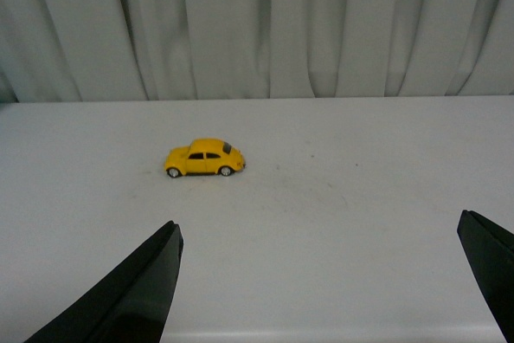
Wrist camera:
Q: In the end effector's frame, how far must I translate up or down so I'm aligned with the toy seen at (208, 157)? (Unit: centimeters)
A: 19 down
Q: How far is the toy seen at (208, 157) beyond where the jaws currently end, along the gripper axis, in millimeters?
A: 340
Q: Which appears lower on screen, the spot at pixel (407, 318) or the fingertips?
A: the spot at pixel (407, 318)
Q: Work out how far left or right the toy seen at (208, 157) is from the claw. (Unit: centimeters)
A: 11 left
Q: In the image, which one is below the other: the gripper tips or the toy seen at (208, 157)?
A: the gripper tips
